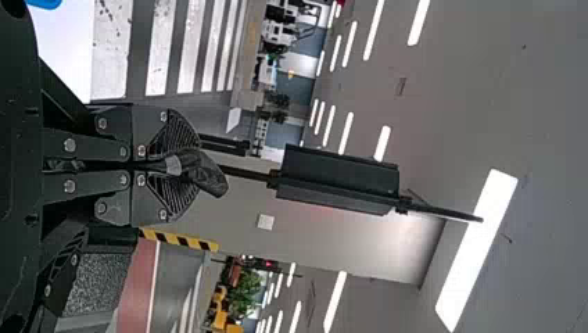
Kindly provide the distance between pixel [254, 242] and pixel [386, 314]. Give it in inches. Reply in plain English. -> The distance separating pixel [254, 242] and pixel [386, 314] is roughly 67.4 inches.
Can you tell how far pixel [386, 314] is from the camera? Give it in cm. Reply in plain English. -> The distance from the camera to pixel [386, 314] is 310.7 centimetres.
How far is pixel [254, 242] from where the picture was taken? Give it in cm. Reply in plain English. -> Pixel [254, 242] lies at roughly 244.9 centimetres from the camera.
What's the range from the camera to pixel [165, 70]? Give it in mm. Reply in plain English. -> From the lens, pixel [165, 70] is about 2528 millimetres away.
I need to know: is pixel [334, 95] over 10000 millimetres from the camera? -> no
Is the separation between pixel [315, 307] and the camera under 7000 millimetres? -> yes
